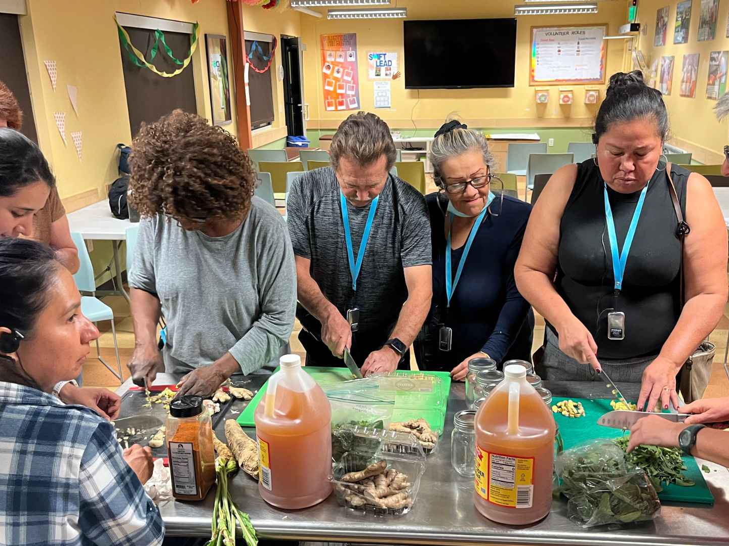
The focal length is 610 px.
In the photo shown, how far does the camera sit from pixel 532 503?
1.09 m

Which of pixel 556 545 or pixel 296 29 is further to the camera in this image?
pixel 296 29

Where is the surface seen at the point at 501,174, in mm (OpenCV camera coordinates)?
(1298, -937, 5711)

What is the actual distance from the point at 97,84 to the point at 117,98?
1.08ft

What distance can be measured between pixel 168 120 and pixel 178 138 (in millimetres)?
94

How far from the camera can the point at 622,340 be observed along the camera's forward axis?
1700 millimetres

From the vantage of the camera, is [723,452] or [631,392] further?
[631,392]

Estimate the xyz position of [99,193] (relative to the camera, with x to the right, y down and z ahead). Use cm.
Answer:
(-218, -65, 510)

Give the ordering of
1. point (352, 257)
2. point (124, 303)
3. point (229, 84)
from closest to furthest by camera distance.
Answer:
point (352, 257), point (124, 303), point (229, 84)

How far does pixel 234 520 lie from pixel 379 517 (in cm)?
28

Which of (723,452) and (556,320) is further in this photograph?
(556,320)

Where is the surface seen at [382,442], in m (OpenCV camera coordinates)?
(0.04, 0.35, 1.25)

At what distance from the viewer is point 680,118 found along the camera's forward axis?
7.26 m

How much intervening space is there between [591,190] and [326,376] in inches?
37.0

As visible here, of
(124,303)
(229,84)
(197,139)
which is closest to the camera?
(197,139)

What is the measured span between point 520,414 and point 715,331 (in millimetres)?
3754

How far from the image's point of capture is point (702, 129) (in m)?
6.29

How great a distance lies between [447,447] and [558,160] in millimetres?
4931

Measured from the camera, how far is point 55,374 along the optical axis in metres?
1.04

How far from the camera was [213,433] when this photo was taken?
1.35 metres

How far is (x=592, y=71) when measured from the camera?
949 centimetres

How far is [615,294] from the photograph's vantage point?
1.68m

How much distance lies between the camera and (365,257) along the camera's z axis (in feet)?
6.75
